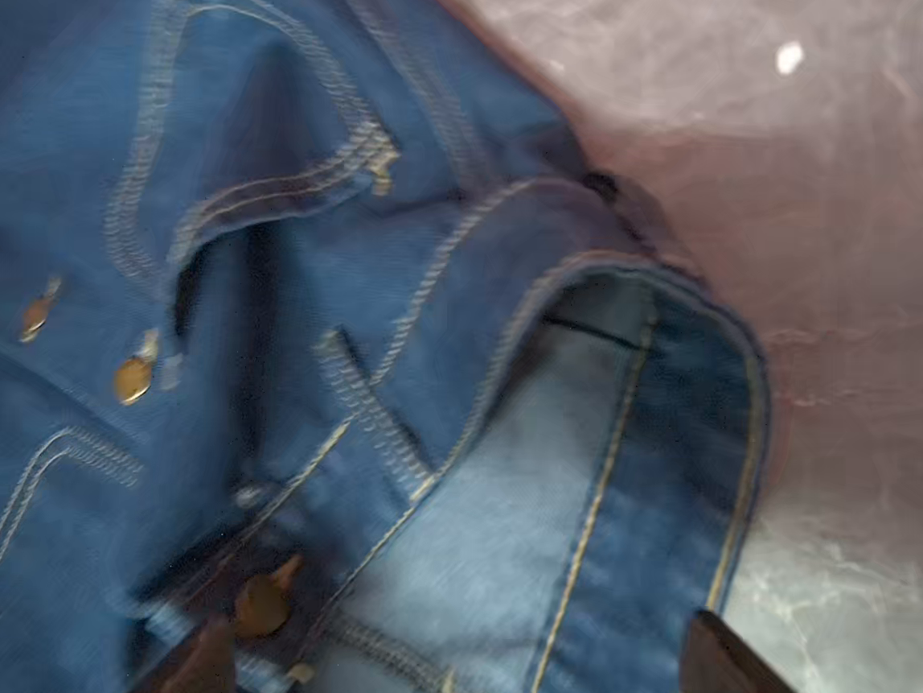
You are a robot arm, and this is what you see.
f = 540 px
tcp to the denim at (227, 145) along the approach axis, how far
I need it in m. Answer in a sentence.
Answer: Along where the gripper points, the separation between its tips and the denim at (227, 145) is 0.139 m.
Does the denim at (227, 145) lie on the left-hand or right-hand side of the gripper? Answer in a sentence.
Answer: Relative to the end effector, the denim at (227, 145) falls on the left.
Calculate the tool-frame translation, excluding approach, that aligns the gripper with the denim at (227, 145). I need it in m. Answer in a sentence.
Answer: To center the denim at (227, 145) on the tool axis, the gripper moves 0.082 m left and 0.059 m up.
